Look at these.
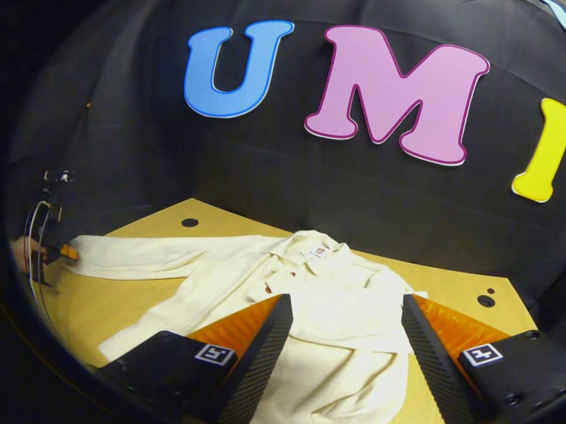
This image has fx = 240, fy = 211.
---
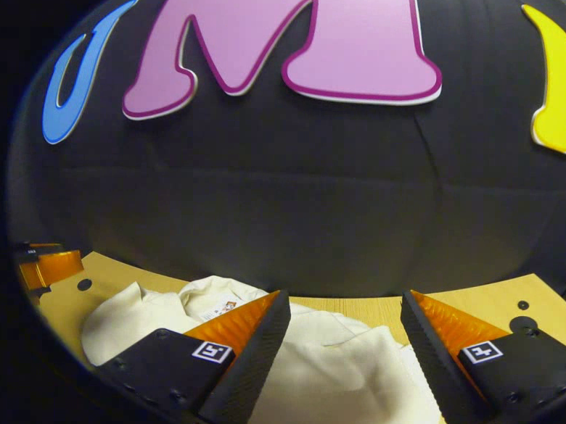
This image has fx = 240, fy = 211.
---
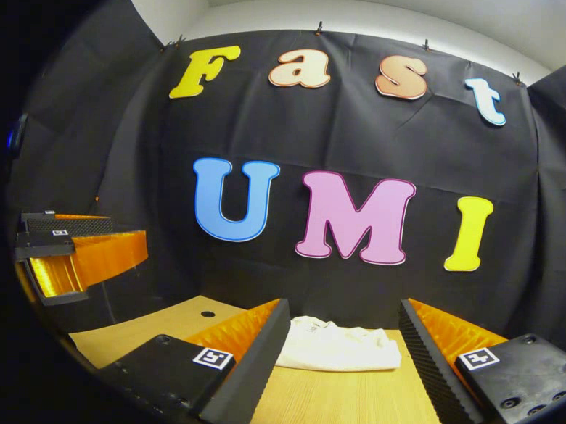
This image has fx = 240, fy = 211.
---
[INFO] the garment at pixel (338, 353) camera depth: 52.1 cm
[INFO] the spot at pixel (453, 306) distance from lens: 61.4 cm
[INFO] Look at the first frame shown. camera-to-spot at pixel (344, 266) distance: 53.2 cm
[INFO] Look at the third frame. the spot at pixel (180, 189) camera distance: 78.7 cm
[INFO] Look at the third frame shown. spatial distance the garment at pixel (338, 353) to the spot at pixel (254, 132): 83.2 cm
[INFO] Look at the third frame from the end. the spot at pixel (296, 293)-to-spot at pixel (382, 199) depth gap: 7.1 cm
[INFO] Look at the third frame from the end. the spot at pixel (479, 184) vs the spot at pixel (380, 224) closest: the spot at pixel (479, 184)
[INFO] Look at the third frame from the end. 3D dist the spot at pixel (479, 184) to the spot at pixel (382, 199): 23.5 cm
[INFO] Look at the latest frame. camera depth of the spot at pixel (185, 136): 76.5 cm
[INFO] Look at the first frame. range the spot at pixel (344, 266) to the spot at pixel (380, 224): 14.8 cm
